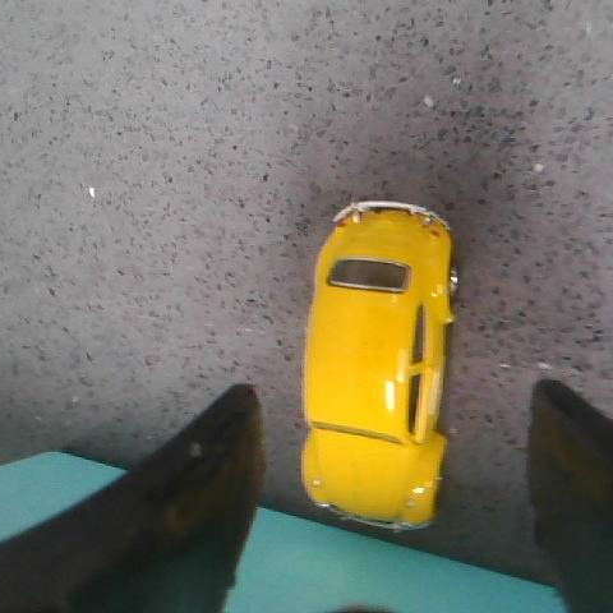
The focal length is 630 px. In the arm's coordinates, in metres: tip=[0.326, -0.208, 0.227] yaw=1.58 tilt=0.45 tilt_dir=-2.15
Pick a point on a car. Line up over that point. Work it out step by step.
Car: at (386, 280)
Where the gripper would land: (498, 349)
Offset right in the image: about -0.029 m
Offset up in the image: about 0.024 m
Image right, in the arm's axes = (cos(yaw), sin(yaw)) = (cos(1.58), sin(1.58)) = (-0.009, 1.000)
Image up, in the arm's axes = (-sin(yaw), cos(yaw)) = (-1.000, -0.009)
Move = offset right * image right + offset up * image up = -0.029 * (-0.009, 1.000) + 0.024 * (-1.000, -0.009) = (-0.024, -0.029) m
New position = tip + move = (0.326, -0.208) + (-0.024, -0.029) = (0.302, -0.237) m
Length of the move = sqrt((-0.024)^2 + (-0.029)^2) = 0.038 m
Already lined up (within 0.02 m)? 0.038 >= 0.02, so no
